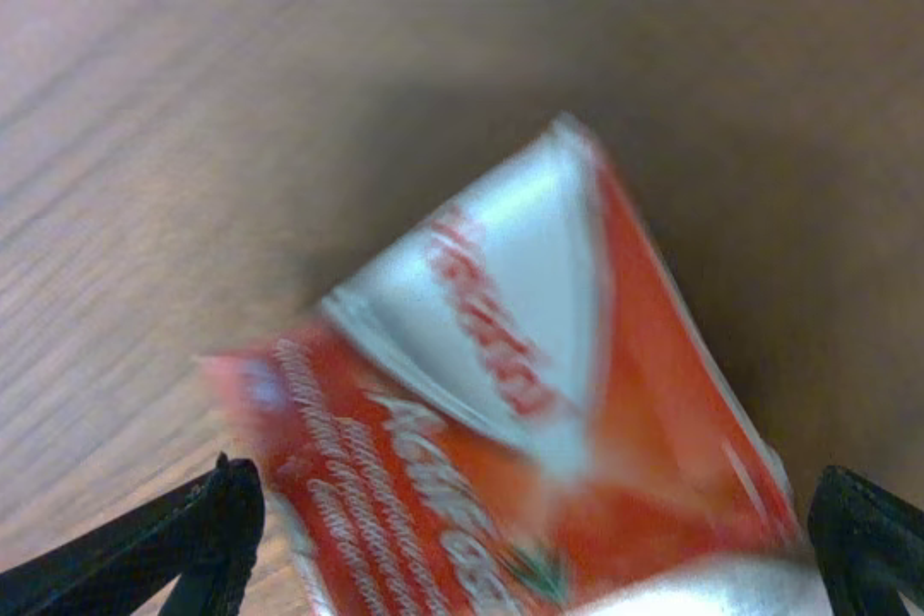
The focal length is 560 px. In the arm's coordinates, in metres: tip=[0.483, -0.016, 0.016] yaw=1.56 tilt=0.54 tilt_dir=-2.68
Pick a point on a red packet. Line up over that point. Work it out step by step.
Red packet: pixel (512, 454)
Where the gripper would land: (534, 509)
Offset right in the image ≈ -0.001 m
Offset up in the image ≈ 0.011 m
Image right, in the arm's axes = (cos(yaw), sin(yaw)) = (cos(1.56), sin(1.56)) = (0.011, 1.000)
Image up, in the arm's axes = (-sin(yaw), cos(yaw)) = (-1.000, 0.011)
Move = offset right * image right + offset up * image up = -0.001 * (0.011, 1.000) + 0.011 * (-1.000, 0.011) = (-0.011, -0.001) m
Goal = tip + move = (0.483, -0.016) + (-0.011, -0.001) = (0.472, -0.017) m
Distance to move = sqrt((-0.011)^2 + (-0.001)^2) = 0.011 m
Lined up before moving (within 0.02 m)? 0.011 < 0.02, so yes
